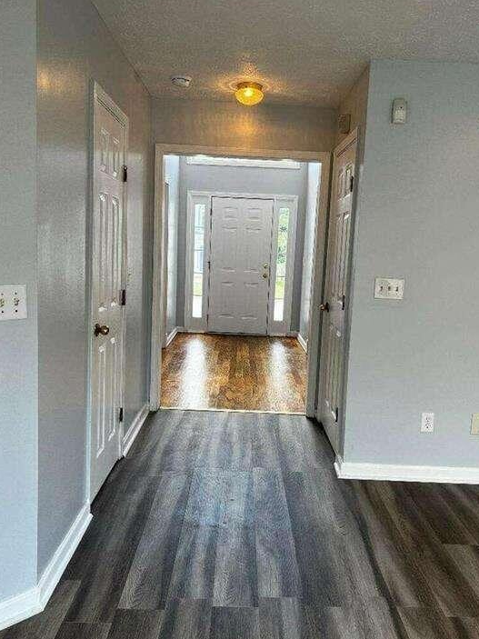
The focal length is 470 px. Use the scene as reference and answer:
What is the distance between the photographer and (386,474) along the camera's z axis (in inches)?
111

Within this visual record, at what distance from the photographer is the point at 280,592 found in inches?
73.6

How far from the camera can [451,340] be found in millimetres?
2707

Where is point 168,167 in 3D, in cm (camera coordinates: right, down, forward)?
(-90, -193, 602)

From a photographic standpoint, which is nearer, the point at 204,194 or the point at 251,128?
the point at 251,128

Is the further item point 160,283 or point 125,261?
point 160,283

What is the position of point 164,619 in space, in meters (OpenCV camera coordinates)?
(-0.27, 1.07, 1.72)

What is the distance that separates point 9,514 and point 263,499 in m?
1.32

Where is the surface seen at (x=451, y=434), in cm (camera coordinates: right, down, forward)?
(124, 67, 279)

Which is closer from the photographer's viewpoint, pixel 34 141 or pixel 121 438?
pixel 34 141

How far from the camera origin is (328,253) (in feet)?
11.7

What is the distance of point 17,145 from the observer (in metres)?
1.48

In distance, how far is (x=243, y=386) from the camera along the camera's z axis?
4.52m

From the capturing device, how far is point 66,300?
1889 mm

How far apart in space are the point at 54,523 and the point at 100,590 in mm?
310

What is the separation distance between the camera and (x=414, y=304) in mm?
2678

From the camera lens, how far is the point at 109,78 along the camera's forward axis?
7.75 ft

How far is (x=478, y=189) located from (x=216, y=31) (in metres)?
1.61

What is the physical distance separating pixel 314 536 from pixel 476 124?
2.30 meters

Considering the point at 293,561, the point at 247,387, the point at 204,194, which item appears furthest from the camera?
the point at 204,194

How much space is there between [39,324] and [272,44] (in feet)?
5.90

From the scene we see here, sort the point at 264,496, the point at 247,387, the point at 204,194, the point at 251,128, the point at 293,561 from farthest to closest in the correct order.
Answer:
the point at 204,194 > the point at 247,387 > the point at 251,128 > the point at 264,496 > the point at 293,561

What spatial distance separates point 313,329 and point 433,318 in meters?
1.17
